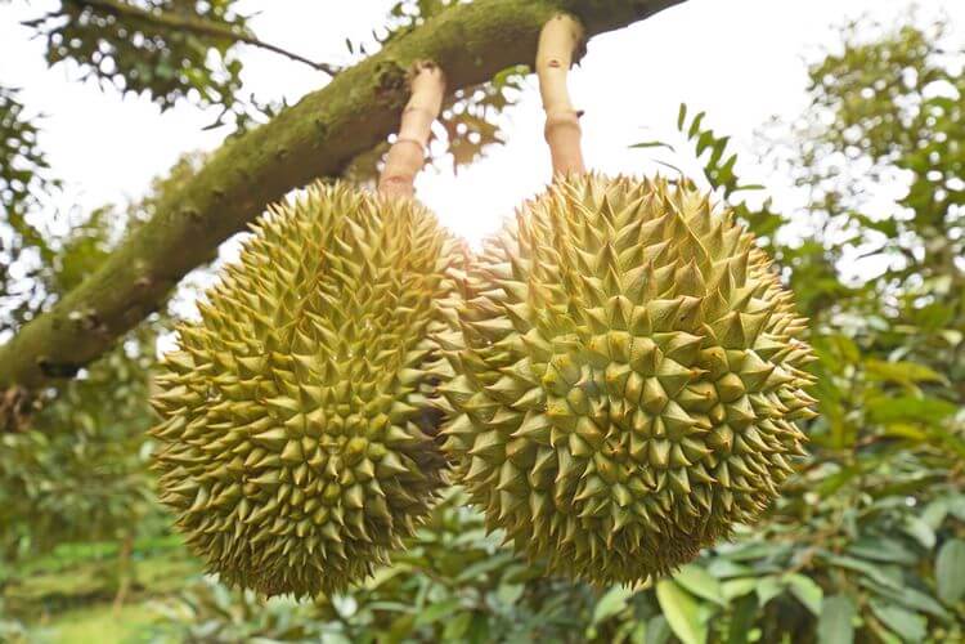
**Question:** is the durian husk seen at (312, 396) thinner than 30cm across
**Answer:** yes

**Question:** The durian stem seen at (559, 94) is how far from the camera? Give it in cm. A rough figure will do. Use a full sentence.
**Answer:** From the lens, the durian stem seen at (559, 94) is about 72cm away.

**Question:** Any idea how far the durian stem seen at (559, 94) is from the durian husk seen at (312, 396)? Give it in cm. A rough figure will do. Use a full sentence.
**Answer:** The straight-line distance between the durian stem seen at (559, 94) and the durian husk seen at (312, 396) is 24cm.

